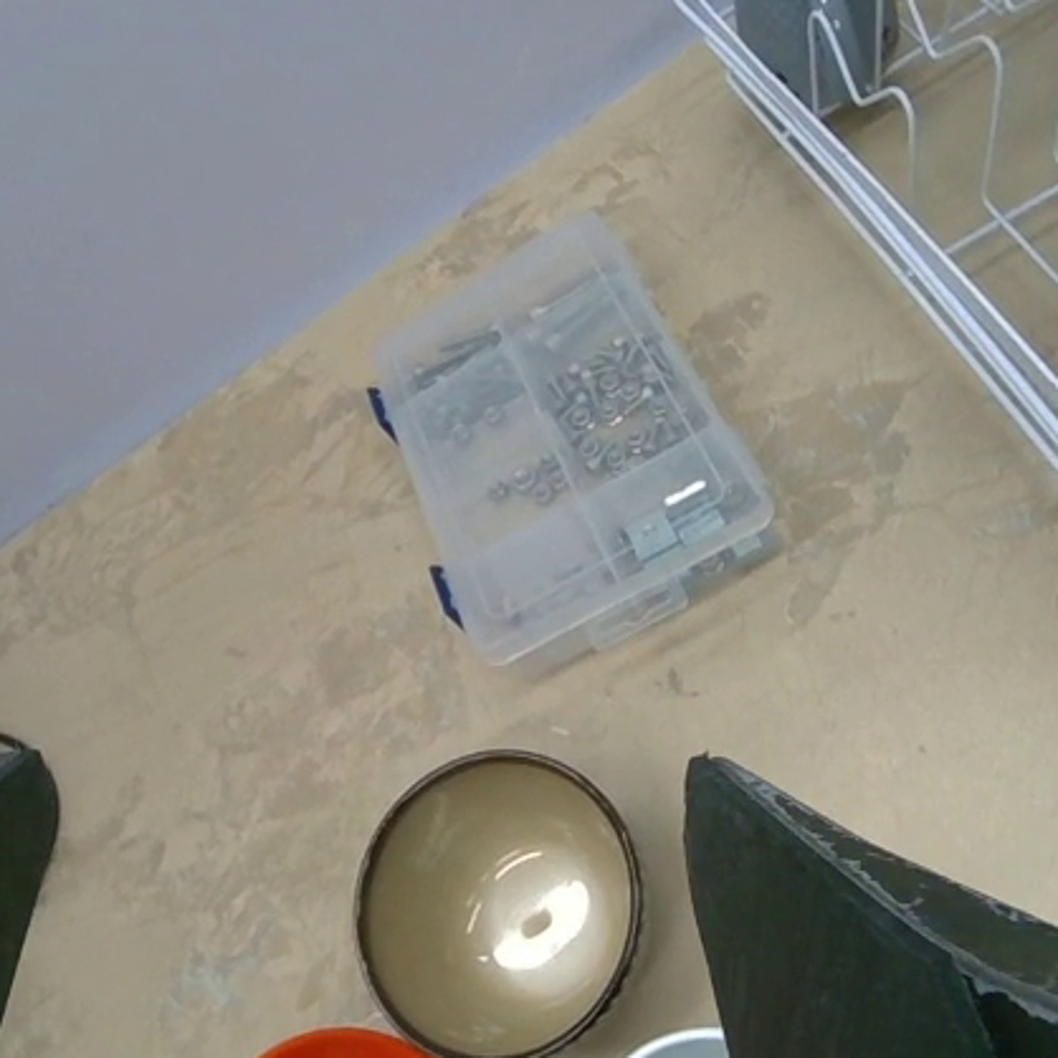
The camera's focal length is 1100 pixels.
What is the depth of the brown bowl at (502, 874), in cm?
42.7
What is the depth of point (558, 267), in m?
0.529
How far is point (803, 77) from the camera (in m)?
0.488
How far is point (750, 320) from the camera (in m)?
0.514
